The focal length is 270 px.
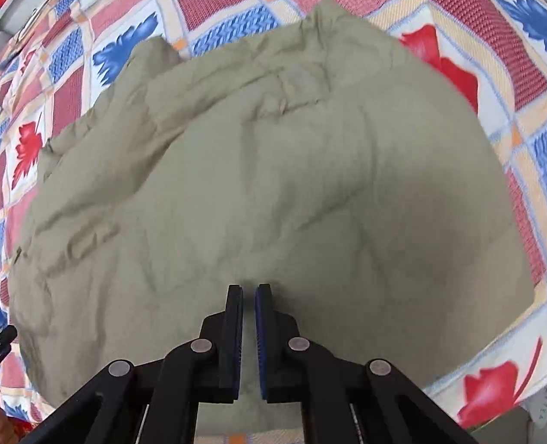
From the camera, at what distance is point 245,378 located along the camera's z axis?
0.12 meters

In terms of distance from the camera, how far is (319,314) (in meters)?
0.12

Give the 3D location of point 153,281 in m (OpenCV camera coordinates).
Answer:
(-0.075, 0.038, 0.153)

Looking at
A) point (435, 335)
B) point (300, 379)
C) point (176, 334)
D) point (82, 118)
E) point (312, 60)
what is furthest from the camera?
point (82, 118)

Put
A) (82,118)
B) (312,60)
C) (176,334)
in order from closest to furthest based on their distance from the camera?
1. (176,334)
2. (312,60)
3. (82,118)

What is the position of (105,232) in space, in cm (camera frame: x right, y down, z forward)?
(-12.9, 0.8, 17.8)

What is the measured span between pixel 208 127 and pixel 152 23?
0.938 ft

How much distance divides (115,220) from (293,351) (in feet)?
0.55

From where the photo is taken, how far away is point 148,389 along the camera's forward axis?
0.06m

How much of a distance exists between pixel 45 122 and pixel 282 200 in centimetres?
50.6

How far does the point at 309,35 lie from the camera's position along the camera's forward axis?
16.9cm

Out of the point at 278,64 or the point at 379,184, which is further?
the point at 278,64

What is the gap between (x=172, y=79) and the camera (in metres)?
0.17

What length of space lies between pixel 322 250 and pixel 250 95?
100 millimetres

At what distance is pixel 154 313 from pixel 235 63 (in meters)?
0.18

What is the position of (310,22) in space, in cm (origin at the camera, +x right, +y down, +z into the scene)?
(3.4, -16.0, 16.9)

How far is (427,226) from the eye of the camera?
0.11 meters

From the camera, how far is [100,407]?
0.05m

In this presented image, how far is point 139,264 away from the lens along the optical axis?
0.16 metres

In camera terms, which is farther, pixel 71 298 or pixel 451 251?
pixel 71 298

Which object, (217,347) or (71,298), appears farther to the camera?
(71,298)

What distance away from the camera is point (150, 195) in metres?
0.17

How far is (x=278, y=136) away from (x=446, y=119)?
3.73 inches
